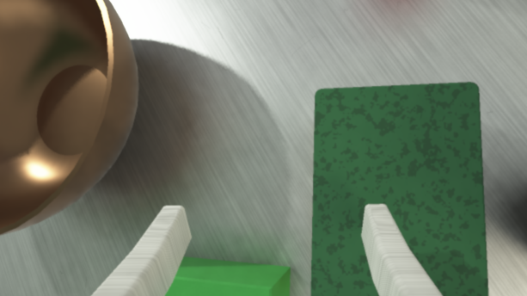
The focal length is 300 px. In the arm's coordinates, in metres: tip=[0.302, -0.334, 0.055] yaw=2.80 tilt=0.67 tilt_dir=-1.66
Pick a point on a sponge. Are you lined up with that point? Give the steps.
Sponge: at (421, 189)
Spot straight below the gripper: (303, 212)
Error right in the picture ≈ 0.060 m
Error up in the picture ≈ 0.012 m
Picture right, in the arm's axes = (cos(yaw), sin(yaw)) = (cos(2.80), sin(2.80)) = (-0.942, 0.335)
Picture up, in the arm's axes = (-sin(yaw), cos(yaw)) = (-0.335, -0.942)
Move = error right × picture right + error up × picture up = 0.060 × (-0.942, 0.335) + 0.012 × (-0.335, -0.942) = (-0.061, 0.009) m
Goal = tip + move = (0.302, -0.334) + (-0.061, 0.009) = (0.241, -0.325) m
Distance to move = √((-0.061)² + 0.009²) = 0.062 m
Lined up (within 0.02 m)? 0.062 ≥ 0.02, so no
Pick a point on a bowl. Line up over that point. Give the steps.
Bowl: at (50, 85)
Spot straight below the gripper: (303, 212)
Error right in the picture ≈ -0.195 m
Error up in the picture ≈ 0.095 m
Picture right, in the arm's axes = (cos(yaw), sin(yaw)) = (cos(2.80), sin(2.80)) = (-0.942, 0.335)
Picture up, in the arm's axes = (-sin(yaw), cos(yaw)) = (-0.335, -0.942)
Move = error right × picture right + error up × picture up = -0.195 × (-0.942, 0.335) + 0.095 × (-0.335, -0.942) = (0.152, -0.155) m
Goal = tip + move = (0.302, -0.334) + (0.152, -0.155) = (0.454, -0.489) m
Distance to move = √(0.152² + (-0.155)²) = 0.217 m
Already lined up (within 0.02 m)? 0.217 ≥ 0.02, so no
